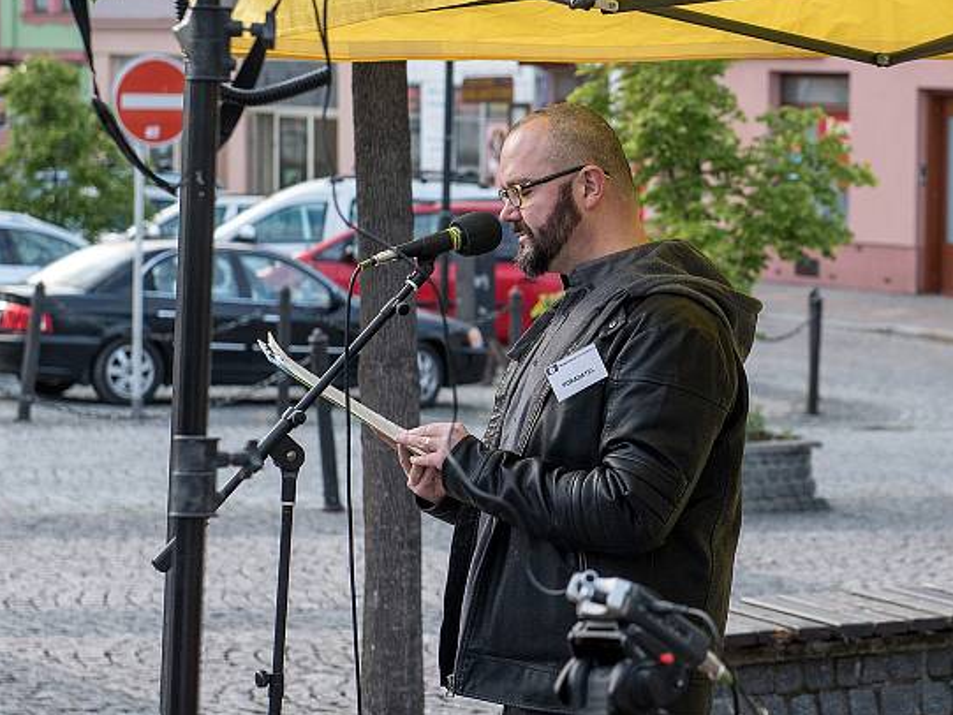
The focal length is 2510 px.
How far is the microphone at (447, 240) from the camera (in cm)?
462.9
